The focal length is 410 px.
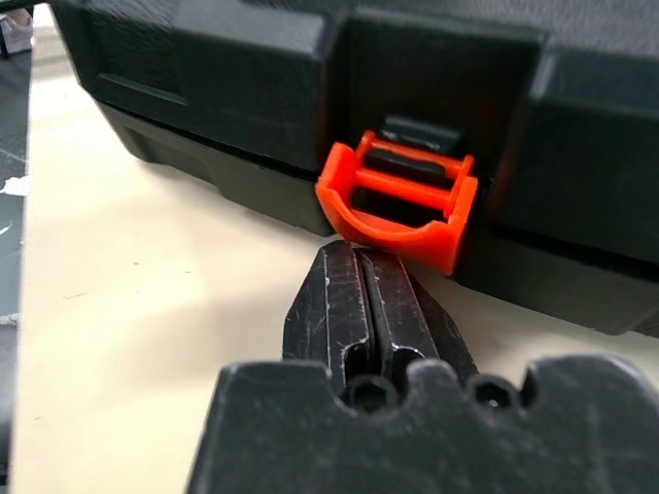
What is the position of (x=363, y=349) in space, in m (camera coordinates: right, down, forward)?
(0.006, 0.015, 0.060)

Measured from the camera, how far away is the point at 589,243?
0.07 meters

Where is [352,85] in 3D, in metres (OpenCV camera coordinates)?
(0.005, -0.031, 0.079)

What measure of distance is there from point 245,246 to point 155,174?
0.05 meters

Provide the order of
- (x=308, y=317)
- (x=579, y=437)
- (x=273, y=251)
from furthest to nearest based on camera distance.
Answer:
(x=273, y=251)
(x=308, y=317)
(x=579, y=437)

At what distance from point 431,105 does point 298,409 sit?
2.27 inches

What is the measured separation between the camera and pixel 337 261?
7.8 cm

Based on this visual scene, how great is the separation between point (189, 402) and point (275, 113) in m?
0.06

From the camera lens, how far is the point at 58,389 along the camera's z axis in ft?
0.30

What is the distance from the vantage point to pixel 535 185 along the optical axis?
0.07 m

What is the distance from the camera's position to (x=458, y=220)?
0.226 ft

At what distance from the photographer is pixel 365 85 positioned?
78 millimetres

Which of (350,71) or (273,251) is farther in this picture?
(273,251)

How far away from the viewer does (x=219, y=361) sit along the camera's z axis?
9.4 cm

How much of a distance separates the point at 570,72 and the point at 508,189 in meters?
0.02

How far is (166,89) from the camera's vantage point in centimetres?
9.8

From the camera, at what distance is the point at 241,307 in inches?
4.05

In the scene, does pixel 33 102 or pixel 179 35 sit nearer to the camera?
pixel 179 35

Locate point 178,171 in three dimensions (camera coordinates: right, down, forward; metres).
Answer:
(-0.050, -0.025, 0.139)

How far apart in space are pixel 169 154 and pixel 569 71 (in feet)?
0.37

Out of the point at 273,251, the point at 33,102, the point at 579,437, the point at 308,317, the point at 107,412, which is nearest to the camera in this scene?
the point at 579,437

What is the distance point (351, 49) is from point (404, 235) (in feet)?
0.11

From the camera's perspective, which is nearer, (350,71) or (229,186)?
(350,71)
